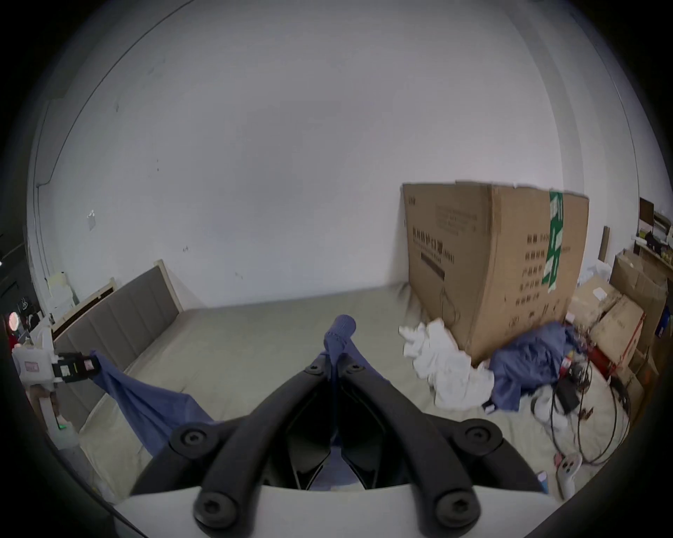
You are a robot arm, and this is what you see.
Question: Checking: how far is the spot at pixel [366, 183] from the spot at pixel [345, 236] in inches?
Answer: 10.8 inches

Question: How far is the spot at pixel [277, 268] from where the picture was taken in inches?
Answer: 40.2 inches

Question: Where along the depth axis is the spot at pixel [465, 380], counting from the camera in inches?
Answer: 15.4 inches

